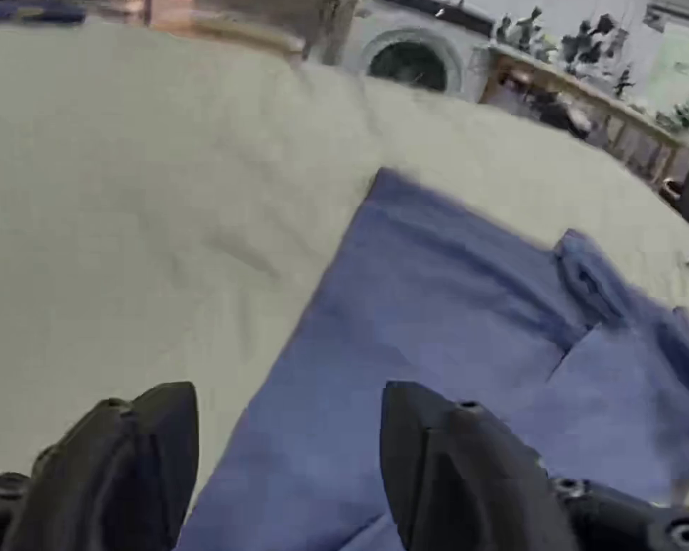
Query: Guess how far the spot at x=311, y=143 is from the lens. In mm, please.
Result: 503 mm.
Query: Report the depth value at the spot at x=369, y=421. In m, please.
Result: 0.24 m.
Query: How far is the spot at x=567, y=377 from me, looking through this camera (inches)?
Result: 13 in.
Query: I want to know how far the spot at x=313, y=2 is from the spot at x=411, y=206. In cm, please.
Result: 134 cm.
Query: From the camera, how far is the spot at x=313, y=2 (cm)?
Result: 134 cm.
